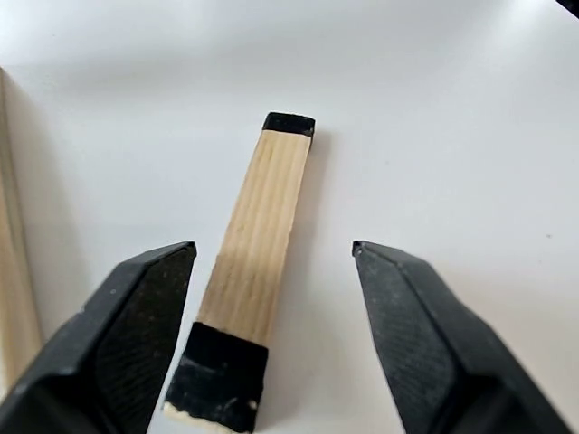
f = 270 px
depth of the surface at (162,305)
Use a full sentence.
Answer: In this image, the depth of the surface at (162,305) is roughly 2.9 inches.
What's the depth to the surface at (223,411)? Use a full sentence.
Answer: The surface at (223,411) lies at roughly 3.1 inches from the camera.
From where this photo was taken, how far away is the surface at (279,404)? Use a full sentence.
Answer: Along the camera's viewing axis, the surface at (279,404) is 3.4 inches out.
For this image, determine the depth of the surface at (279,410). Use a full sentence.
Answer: Relative to the camera, the surface at (279,410) sits at a depth of 3.4 inches.
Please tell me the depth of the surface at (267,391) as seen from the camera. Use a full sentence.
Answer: The depth of the surface at (267,391) is 3.5 inches.
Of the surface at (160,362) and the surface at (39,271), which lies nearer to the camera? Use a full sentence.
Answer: Between the surface at (160,362) and the surface at (39,271), the one more in the foreground is the surface at (160,362).
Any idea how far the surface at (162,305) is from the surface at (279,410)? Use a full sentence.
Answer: The distance from the surface at (162,305) to the surface at (279,410) is 1.9 inches.
